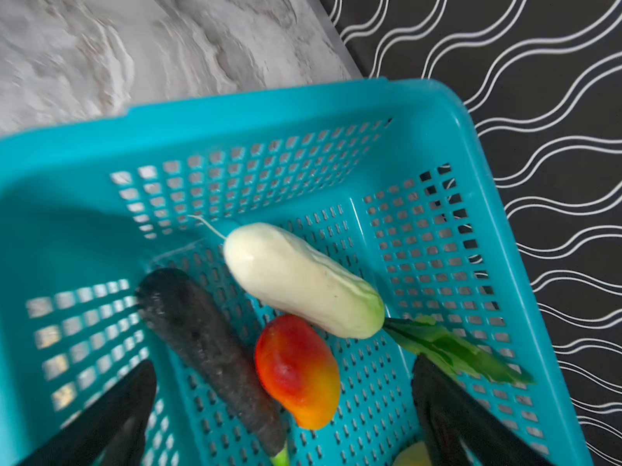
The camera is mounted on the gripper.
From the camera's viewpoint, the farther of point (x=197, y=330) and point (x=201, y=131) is point (x=197, y=330).
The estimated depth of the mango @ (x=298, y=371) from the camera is 166mm.
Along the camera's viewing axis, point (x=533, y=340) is 189mm out.
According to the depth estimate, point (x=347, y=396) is 232mm from the camera.
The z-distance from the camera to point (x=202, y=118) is 107mm.
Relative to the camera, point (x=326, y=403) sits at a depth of 177mm.
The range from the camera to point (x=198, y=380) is 182mm.
